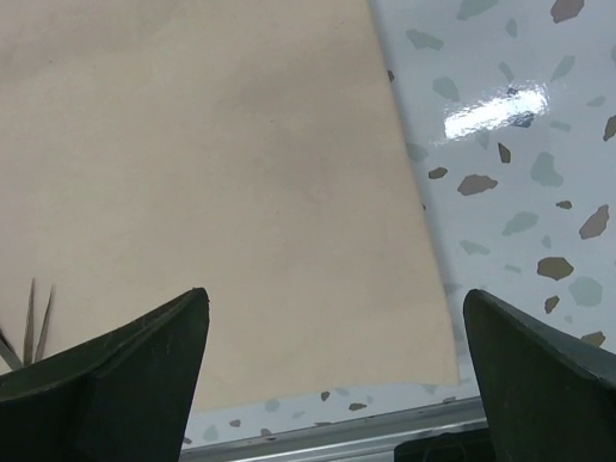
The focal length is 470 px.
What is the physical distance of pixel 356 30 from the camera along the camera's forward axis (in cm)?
22.6

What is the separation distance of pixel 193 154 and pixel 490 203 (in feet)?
0.55

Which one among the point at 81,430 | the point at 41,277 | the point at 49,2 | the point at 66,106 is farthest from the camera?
the point at 41,277

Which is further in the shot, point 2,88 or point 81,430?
point 2,88

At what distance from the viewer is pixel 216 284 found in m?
0.30

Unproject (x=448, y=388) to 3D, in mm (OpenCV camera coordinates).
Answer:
(99, 111, 321)

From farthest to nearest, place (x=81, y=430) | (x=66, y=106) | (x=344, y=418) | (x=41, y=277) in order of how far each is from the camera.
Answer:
1. (x=344, y=418)
2. (x=41, y=277)
3. (x=66, y=106)
4. (x=81, y=430)

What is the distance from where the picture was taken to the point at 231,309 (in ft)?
1.02

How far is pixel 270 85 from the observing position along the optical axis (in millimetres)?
243

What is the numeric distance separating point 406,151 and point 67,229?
21.1cm

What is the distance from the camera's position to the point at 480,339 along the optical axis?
0.423 ft

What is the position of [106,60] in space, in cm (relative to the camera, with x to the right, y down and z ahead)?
(-10.3, -8.7, 24.9)

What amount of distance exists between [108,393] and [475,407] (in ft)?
0.99

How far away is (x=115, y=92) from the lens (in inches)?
10.08

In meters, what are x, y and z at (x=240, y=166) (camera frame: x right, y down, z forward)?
(-0.037, -0.036, 0.265)

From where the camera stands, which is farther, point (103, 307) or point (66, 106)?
point (103, 307)

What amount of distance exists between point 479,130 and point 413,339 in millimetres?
136

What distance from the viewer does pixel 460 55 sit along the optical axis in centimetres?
22.6

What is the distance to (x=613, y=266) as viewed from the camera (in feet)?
0.86

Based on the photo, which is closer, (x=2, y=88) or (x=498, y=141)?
(x=498, y=141)

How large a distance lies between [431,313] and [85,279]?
8.83 inches

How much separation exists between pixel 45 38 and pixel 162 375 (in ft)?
0.70

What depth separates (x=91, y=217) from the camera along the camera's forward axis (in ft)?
0.96
